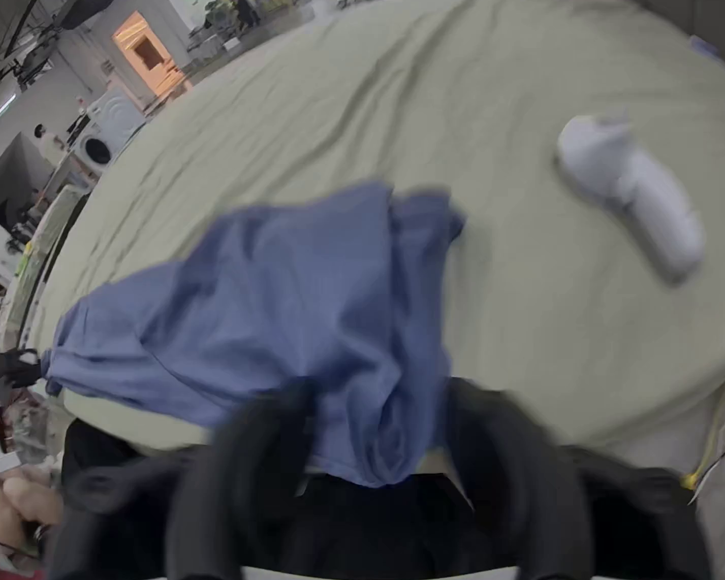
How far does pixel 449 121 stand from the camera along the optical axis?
8.54 inches

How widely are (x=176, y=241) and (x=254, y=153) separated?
138 mm

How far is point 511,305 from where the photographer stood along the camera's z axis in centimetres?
15.1

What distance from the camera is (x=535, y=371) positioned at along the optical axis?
13.3cm

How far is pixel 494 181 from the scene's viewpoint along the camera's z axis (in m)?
0.182

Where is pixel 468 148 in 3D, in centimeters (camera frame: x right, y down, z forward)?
(8.4, -11.2, 20.0)

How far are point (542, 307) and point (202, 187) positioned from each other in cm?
37.9

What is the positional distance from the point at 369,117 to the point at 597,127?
207 millimetres

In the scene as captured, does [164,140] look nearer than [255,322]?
No

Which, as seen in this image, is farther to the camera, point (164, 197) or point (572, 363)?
point (164, 197)

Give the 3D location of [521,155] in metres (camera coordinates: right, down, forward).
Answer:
(0.121, -0.100, 0.181)

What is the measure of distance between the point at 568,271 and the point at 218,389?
0.212 m

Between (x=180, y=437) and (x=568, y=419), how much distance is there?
273 millimetres

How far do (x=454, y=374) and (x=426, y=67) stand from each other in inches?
12.60

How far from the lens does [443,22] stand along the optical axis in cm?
30.1

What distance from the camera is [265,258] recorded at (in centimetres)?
15.1

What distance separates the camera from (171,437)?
7.70 inches

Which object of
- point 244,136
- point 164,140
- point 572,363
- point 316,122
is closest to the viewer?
point 572,363

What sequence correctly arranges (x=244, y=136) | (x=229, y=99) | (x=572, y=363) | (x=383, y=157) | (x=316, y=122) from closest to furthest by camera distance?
(x=572, y=363), (x=383, y=157), (x=316, y=122), (x=244, y=136), (x=229, y=99)

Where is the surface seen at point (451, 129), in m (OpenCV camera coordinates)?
(0.076, -0.136, 0.213)

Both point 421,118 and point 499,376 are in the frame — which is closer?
point 499,376

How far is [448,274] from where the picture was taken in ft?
0.563

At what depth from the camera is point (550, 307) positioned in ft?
0.465
